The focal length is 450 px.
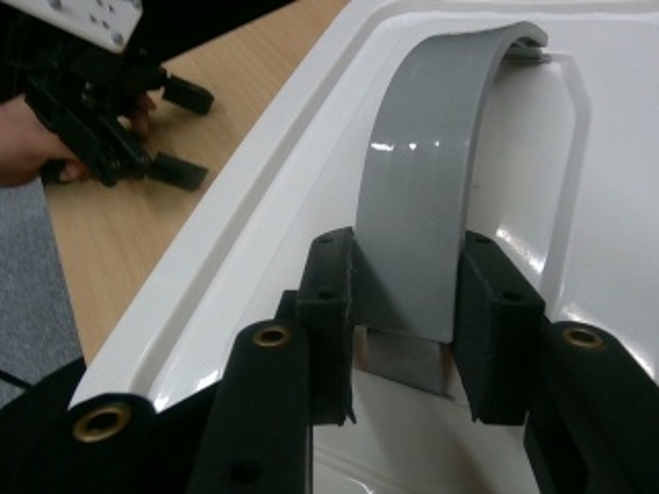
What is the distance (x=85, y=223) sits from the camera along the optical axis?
0.37 m

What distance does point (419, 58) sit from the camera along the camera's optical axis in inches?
5.17

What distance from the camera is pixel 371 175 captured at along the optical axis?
0.12 metres

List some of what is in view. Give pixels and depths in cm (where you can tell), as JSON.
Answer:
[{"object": "grey handle", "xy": [435, 186], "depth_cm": 10.0}, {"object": "lid", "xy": [641, 206]}]

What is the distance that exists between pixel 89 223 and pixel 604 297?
361 mm

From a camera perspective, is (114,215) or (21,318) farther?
(21,318)

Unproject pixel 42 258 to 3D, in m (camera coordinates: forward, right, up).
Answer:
(1.272, -0.788, -0.031)

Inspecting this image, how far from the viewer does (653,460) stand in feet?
0.15

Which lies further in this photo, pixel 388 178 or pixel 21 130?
pixel 21 130

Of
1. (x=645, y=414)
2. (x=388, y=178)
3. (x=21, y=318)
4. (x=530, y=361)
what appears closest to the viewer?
(x=645, y=414)

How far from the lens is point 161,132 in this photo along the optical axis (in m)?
0.42

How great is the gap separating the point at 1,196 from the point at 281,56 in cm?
141.4

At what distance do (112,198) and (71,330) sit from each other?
891 millimetres

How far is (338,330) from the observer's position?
77mm

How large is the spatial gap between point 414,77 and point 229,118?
31.2cm

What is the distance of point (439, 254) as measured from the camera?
0.10 m

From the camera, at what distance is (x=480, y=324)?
0.259ft

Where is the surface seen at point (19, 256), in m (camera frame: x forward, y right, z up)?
(1.291, -0.861, -0.026)
